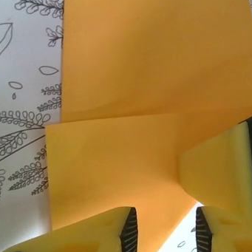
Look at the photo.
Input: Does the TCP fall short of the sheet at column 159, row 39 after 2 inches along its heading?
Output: Yes.
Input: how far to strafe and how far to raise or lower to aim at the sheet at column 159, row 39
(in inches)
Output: Left: 0.1 inches, up: 1.7 inches.
